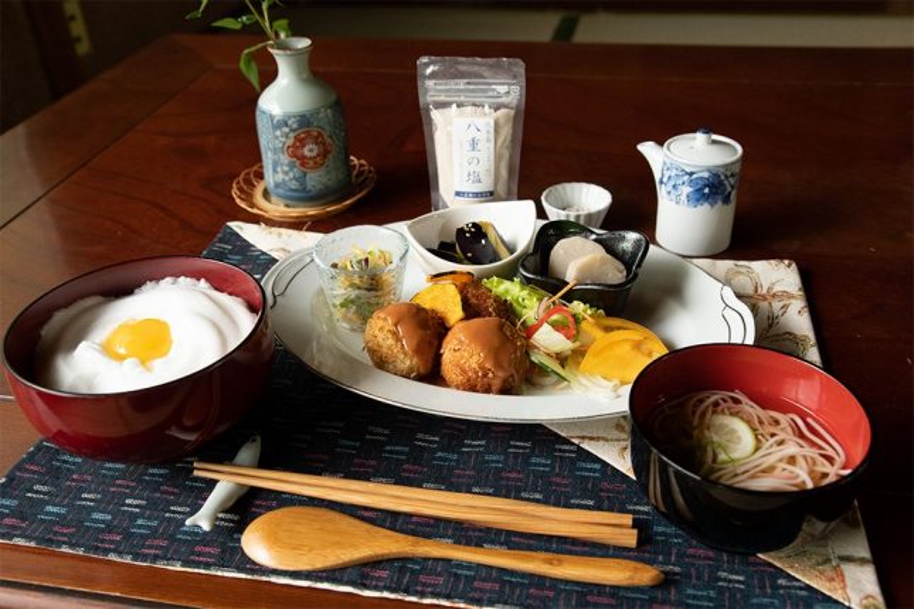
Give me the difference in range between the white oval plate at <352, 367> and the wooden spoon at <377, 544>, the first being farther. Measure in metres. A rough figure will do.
0.10 metres
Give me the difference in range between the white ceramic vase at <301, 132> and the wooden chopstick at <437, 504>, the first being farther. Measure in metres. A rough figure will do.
0.29 metres
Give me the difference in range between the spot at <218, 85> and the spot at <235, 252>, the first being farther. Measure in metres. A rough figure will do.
0.35 metres
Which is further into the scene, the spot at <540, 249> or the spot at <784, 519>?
the spot at <540, 249>
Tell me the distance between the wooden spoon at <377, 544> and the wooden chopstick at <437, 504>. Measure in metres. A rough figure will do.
0.04 metres
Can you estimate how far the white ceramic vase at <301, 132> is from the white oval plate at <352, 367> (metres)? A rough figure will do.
0.27 metres
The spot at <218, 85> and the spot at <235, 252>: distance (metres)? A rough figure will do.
0.40 metres
